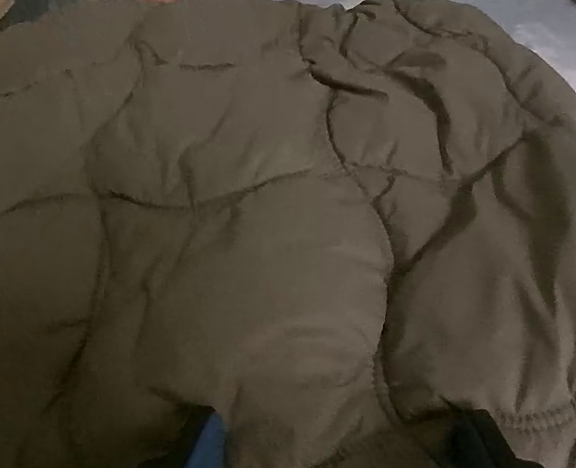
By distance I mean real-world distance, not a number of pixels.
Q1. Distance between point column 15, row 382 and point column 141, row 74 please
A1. Roughly 15.1 cm.

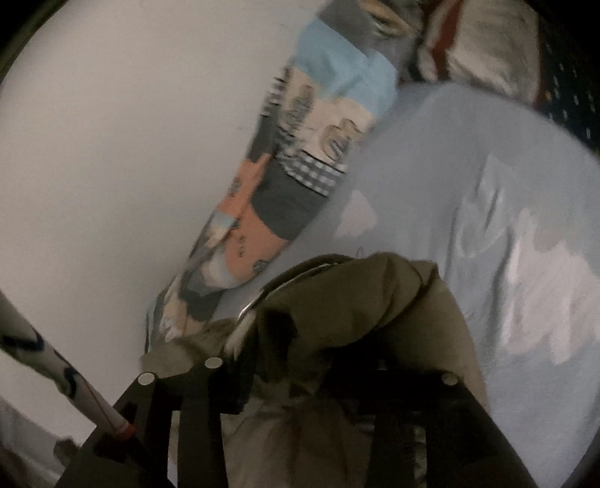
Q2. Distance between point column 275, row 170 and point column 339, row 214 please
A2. Roughly 18.7 cm.

